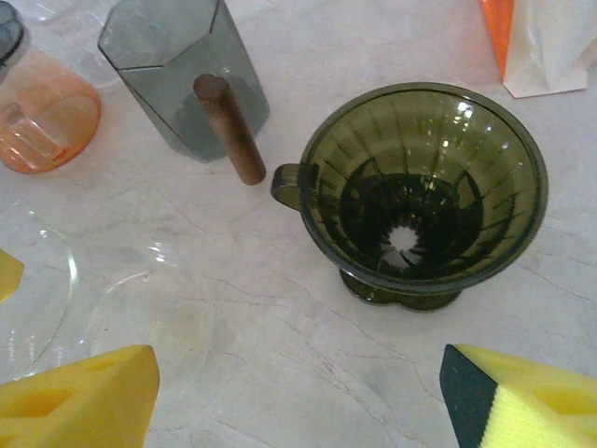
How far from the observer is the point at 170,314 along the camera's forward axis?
9.93 inches

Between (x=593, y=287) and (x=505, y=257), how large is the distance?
0.108m

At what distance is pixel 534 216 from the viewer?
5.67 inches

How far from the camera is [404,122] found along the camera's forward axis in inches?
7.53

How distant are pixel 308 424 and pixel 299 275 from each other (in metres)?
0.087

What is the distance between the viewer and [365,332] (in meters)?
0.220

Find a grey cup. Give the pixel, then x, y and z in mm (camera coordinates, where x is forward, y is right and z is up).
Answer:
[182,79], at (219, -67, 87)

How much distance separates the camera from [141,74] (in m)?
0.215

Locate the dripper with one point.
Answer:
(504,187)

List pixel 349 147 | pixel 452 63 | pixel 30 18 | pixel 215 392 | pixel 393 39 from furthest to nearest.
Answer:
pixel 30 18, pixel 393 39, pixel 452 63, pixel 215 392, pixel 349 147

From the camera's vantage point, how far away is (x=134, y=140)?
1.055ft

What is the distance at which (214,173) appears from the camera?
289mm

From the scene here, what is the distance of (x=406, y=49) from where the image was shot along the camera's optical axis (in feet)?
0.967

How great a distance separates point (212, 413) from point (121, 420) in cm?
16.3

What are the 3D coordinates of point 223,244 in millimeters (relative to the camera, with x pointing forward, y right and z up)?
(264, -51, -13)

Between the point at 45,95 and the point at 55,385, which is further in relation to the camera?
the point at 45,95

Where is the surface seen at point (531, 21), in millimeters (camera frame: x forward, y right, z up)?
(224, 146, 126)

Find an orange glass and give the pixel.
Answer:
(47, 117)

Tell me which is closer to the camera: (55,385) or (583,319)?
(55,385)

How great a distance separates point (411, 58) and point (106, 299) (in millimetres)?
299
